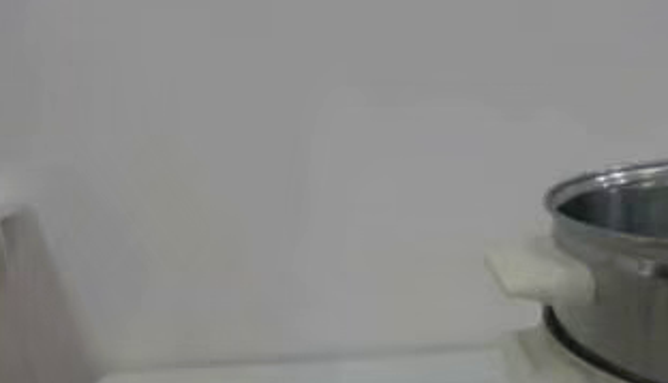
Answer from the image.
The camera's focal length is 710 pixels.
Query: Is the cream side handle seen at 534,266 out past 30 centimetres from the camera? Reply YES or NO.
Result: YES
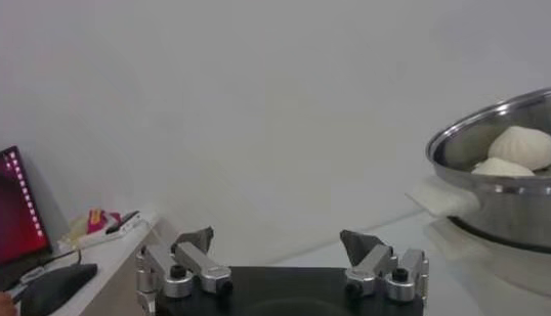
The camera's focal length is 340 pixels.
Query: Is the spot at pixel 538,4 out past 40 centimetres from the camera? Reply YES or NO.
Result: YES
